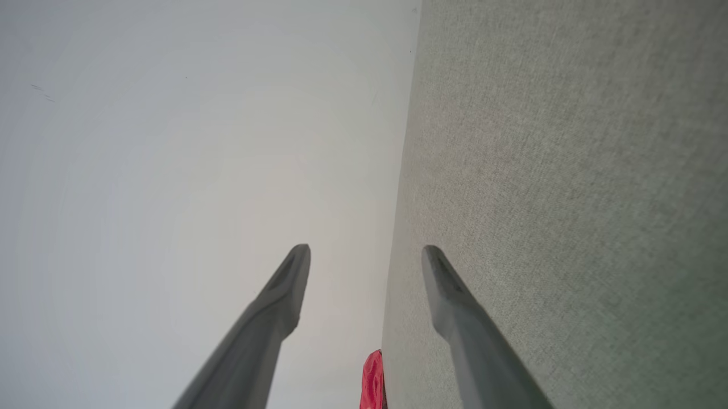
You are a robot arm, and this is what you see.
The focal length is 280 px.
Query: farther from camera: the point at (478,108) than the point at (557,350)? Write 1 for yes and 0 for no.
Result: 1
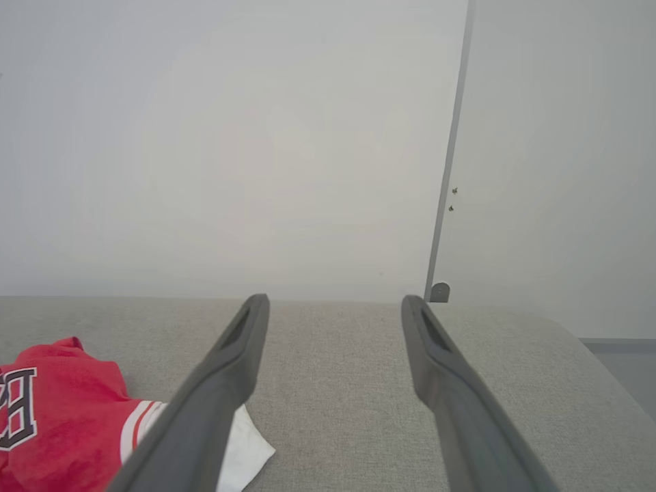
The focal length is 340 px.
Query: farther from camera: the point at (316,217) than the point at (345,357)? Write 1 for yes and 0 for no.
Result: 1
